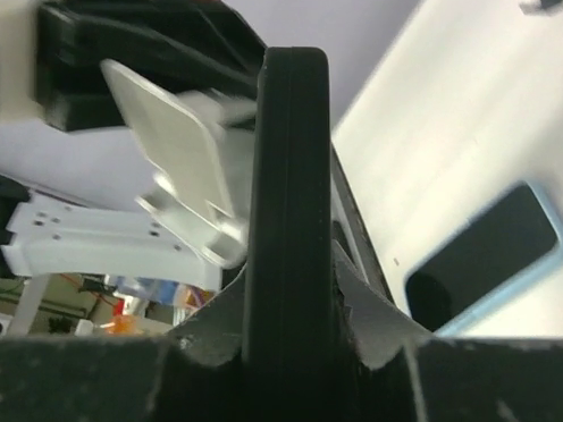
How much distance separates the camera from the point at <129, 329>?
0.872m.
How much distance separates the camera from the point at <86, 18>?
0.210m.
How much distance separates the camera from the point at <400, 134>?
0.560m.
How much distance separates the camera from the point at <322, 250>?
0.073m.
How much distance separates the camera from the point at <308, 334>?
0.067m.
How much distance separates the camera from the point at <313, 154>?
0.081m.
